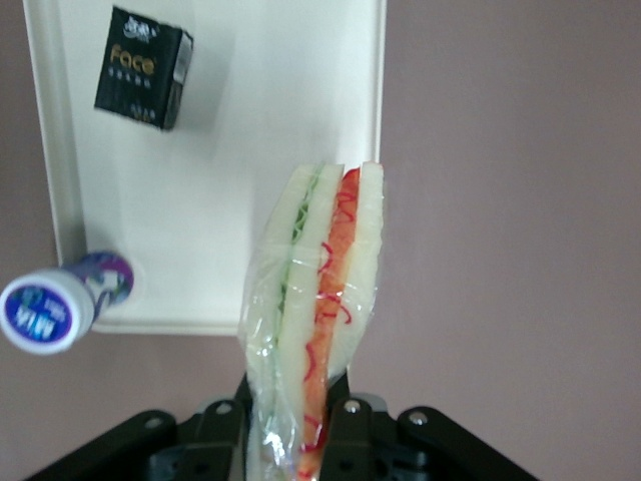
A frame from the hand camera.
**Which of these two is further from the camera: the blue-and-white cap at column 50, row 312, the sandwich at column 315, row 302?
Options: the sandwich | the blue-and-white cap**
the blue-and-white cap

